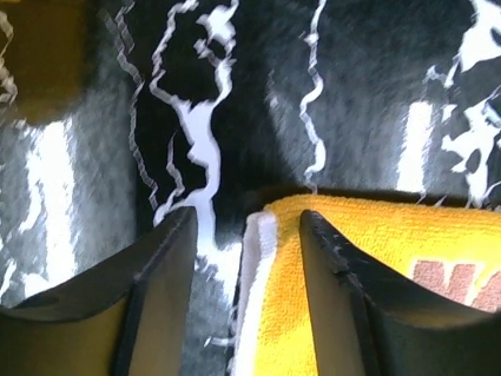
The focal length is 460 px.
1. gripper to the towel at pixel <485, 259>: go left or go right?
right
